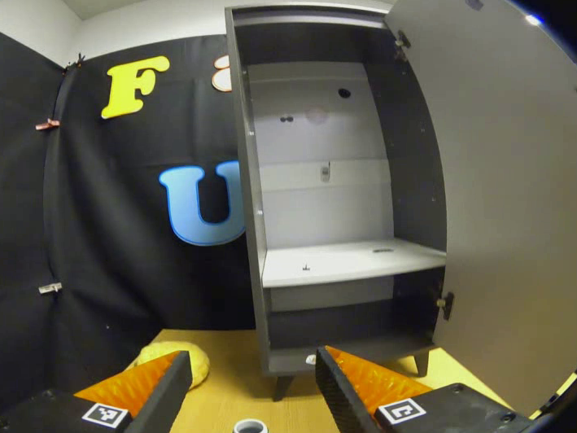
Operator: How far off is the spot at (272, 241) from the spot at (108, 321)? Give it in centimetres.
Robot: 76.1 centimetres
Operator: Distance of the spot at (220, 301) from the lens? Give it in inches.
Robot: 32.9 inches
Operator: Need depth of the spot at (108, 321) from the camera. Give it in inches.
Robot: 29.9 inches
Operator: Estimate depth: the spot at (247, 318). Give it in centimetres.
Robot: 85.0 centimetres
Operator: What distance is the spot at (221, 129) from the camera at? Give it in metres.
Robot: 0.844 metres
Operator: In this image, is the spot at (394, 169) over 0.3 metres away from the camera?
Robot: yes
